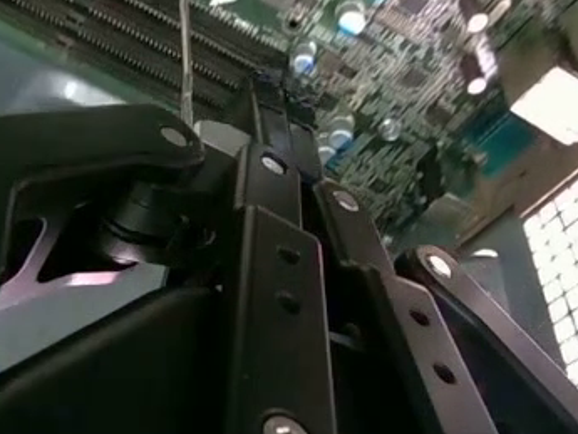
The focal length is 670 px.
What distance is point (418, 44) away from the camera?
0.687ft

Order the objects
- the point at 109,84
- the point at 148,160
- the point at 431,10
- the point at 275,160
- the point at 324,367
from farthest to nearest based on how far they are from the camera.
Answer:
1. the point at 109,84
2. the point at 431,10
3. the point at 275,160
4. the point at 148,160
5. the point at 324,367

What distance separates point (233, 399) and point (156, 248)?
0.048m

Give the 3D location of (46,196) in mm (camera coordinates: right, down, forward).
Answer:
(-33, -3, 88)

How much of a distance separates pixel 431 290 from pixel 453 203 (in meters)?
0.112

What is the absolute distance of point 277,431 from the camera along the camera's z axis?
66mm

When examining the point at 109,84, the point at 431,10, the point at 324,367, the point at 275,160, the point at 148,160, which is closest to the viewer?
the point at 324,367

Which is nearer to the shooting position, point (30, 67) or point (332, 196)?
point (332, 196)

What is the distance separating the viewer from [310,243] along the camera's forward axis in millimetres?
99

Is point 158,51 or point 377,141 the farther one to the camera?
point 377,141

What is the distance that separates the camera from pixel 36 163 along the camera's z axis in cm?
8.6

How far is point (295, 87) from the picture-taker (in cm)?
21.9

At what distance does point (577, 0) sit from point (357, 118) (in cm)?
7.5

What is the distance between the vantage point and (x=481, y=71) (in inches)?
8.16

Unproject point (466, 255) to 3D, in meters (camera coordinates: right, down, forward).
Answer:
(0.057, 0.012, 0.224)

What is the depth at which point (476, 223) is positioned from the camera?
0.226m

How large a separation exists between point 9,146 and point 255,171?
42mm

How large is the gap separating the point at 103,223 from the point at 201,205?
0.054 feet

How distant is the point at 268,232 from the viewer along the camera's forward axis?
0.311ft

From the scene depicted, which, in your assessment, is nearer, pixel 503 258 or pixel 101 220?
pixel 101 220

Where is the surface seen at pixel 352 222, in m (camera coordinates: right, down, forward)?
(0.011, 0.001, 0.120)

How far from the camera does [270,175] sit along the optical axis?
0.115 metres

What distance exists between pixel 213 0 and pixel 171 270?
118 mm
